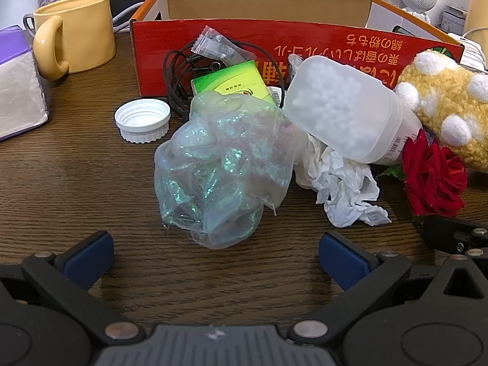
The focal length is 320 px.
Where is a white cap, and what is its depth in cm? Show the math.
Location: (142, 121)
Edges: (115, 123), (170, 119)
Size in pixels = √((170 − 115)² + (123 − 119)²) = 55 px
Physical size ≈ 3.9 cm
Distance from the camera = focal length × physical size / size in pixels = 320 × 3.9 / 55 = 22.7 cm
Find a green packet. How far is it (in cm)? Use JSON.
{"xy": [231, 83], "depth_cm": 22.0}
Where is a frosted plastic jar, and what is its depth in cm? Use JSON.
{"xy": [344, 110], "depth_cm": 15.7}
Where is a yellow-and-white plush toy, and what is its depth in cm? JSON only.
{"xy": [465, 113], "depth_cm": 14.3}
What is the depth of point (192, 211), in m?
0.131
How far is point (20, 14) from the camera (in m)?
0.554
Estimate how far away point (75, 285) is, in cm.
7.5
